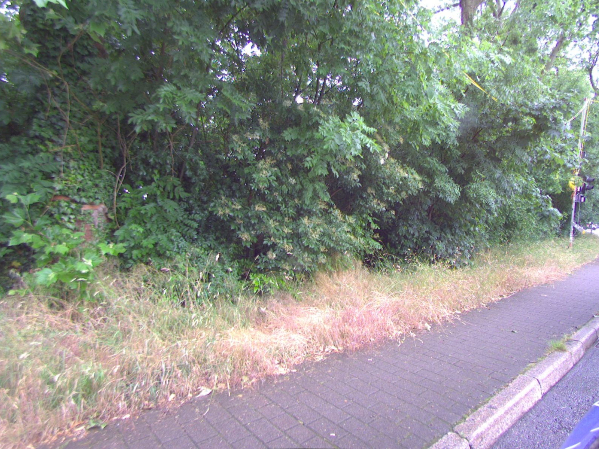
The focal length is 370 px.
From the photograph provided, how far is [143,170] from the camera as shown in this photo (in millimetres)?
4306

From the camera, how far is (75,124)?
395 centimetres

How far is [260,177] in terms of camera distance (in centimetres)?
405

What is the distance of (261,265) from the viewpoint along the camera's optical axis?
5.33 m

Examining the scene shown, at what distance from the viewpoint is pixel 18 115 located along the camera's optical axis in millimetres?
3830

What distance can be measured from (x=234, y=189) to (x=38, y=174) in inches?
83.2

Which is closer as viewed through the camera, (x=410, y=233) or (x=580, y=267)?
(x=410, y=233)

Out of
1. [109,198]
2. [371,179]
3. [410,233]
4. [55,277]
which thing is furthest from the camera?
[410,233]

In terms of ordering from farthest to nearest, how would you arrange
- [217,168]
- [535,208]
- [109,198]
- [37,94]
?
[535,208] > [217,168] > [109,198] > [37,94]

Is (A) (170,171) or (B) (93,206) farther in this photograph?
(A) (170,171)

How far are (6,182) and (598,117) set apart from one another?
749 inches

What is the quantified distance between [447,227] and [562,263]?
380 cm

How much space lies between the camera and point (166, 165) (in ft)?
14.3

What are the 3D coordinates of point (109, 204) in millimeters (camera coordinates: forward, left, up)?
(4290, 2162, 219)

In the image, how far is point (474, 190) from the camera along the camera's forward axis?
22.2ft

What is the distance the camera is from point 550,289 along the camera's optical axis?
740 centimetres

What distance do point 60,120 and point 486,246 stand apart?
11.1 metres

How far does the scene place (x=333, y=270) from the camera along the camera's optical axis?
625 cm

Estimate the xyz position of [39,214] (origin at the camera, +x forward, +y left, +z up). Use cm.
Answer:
(383, 263, 10)

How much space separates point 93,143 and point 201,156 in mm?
1215

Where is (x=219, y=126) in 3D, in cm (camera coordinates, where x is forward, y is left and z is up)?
(481, 102, 122)

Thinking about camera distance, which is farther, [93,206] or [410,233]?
[410,233]

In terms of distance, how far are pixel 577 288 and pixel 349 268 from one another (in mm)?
4868
